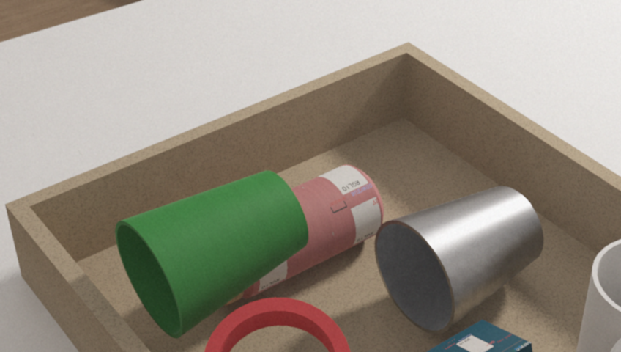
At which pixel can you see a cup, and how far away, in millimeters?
[209,248], 734 millimeters

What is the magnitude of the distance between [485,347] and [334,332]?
0.382 feet

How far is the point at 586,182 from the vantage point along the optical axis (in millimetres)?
875

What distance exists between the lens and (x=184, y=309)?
0.726m

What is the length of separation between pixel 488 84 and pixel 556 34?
0.128m

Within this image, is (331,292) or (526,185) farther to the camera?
(526,185)

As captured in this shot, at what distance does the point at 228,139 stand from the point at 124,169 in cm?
9.9

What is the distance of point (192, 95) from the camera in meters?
1.095

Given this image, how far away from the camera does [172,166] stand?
2.978 ft

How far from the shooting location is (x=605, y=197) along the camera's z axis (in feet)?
2.832

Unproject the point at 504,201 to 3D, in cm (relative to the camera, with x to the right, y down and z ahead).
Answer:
(14.5, 1.9, 82.6)

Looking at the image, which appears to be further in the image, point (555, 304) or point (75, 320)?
point (555, 304)

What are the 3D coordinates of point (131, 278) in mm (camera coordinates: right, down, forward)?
(-128, 73, 793)

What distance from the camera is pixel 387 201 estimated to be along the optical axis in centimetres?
95.4

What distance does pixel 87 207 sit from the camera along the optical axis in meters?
0.875

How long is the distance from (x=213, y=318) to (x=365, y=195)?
0.153 meters

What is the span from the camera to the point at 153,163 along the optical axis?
2.932ft

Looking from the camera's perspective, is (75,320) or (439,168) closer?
(75,320)
